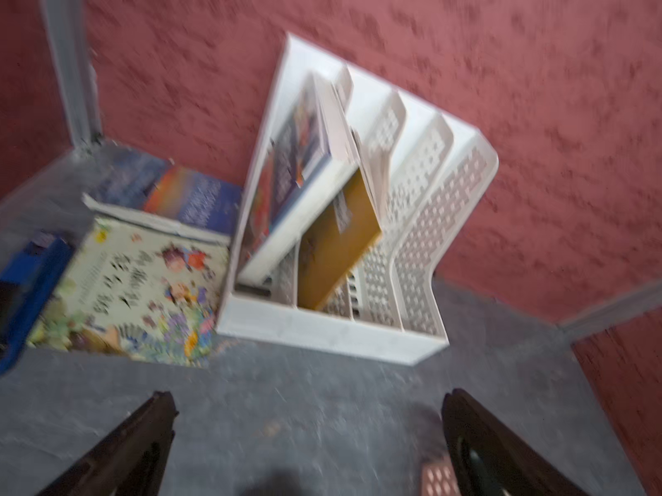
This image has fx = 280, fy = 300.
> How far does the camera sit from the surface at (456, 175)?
483 millimetres
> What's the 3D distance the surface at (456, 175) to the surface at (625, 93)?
229 millimetres
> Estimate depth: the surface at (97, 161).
434 millimetres
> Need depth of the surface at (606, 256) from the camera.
639 millimetres
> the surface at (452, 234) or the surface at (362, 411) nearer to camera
The surface at (362, 411)
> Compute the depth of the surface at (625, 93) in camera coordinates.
421 millimetres
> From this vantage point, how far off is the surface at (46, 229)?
339 millimetres
